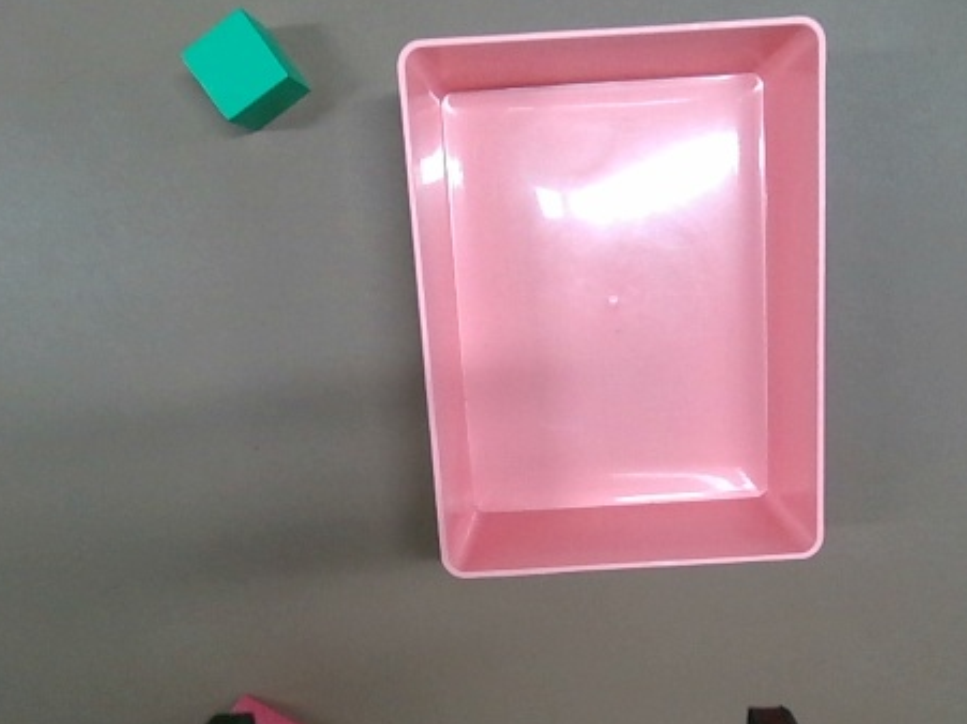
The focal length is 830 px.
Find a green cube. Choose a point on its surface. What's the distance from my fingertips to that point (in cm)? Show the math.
Where the fingertips would meet: pixel (503, 720), depth: about 16.4 cm
Green cube: pixel (241, 63), depth: about 50.8 cm
Ahead = object depth - fingertip depth = 50.8 - 16.4 = 34.4 cm
Right of the fingertips: about -18.5 cm
Down from the fingertips: about -28.0 cm
Total distance = sqrt(ahead^2 + right^2 + down^2) = sqrt(34.4^2 + (-18.5)^2 + (-28.0)^2) = 48.1 cm
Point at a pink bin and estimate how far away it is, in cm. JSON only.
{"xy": [618, 185], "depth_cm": 57.1}
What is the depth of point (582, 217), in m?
0.576
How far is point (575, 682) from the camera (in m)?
0.649
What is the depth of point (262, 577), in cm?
63.1
